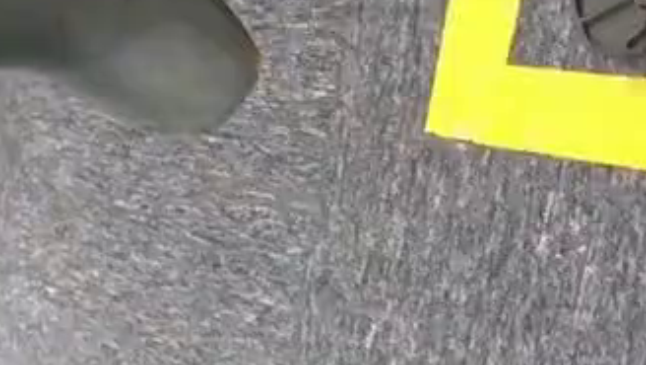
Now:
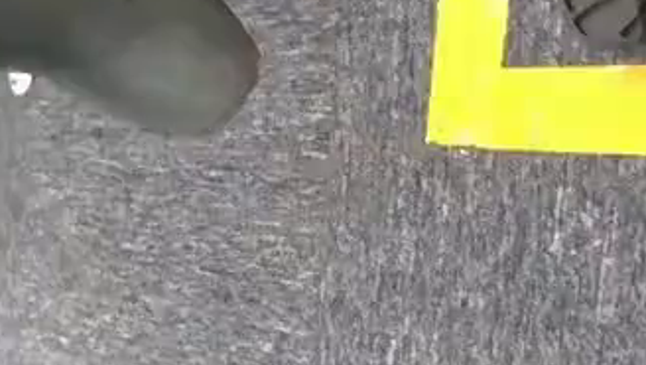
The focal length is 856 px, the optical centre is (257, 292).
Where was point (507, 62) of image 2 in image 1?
[512, 59]
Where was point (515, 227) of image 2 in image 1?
[504, 225]
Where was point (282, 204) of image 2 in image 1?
[278, 177]
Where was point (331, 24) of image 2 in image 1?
[342, 2]
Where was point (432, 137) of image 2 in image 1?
[431, 126]
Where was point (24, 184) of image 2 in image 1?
[23, 130]
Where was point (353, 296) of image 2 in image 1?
[338, 277]
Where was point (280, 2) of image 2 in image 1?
out of view
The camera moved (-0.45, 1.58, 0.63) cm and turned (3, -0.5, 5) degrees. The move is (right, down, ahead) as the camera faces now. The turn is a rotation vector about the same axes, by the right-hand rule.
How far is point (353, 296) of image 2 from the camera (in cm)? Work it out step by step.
Match in image 1: (338, 277)
Lens distortion: small
With the camera's turn undone = (338, 277) rotated by (-3, 0.5, -5) degrees = (346, 314)
Shift in y = 314 - 296 = 18 px
Pixels from centre = 314 - 292 = 22 px
Depth = (focal length * move down - pixels from centre * move ahead) / shift = (856 * 1.58 - 22 * 0.63) / 18 = (1352.48 - 13.86) / 18 = 1338.62 / 18 = 74.4 cm
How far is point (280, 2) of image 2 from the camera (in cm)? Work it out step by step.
Match in image 1: out of view, so can't triangulate
Depth by eye ~ 76.1 cm
